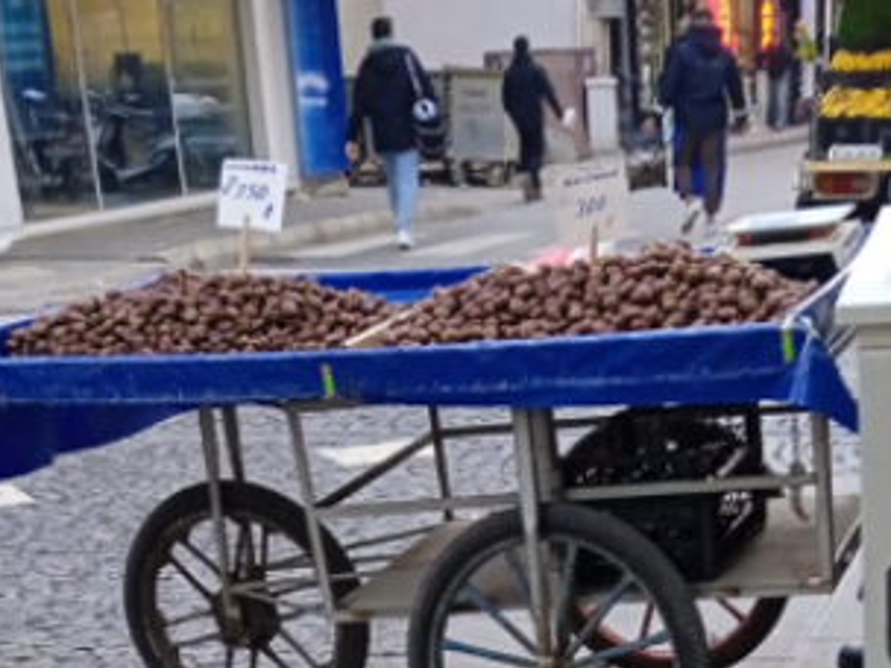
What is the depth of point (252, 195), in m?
4.82
